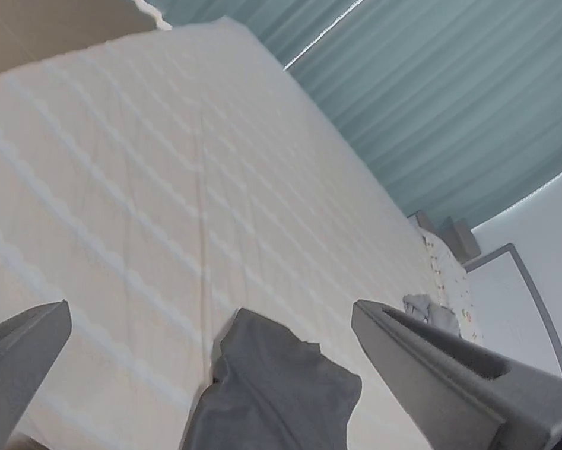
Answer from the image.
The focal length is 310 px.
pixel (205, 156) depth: 532 millimeters
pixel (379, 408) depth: 627 millimeters
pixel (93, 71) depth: 382 millimeters
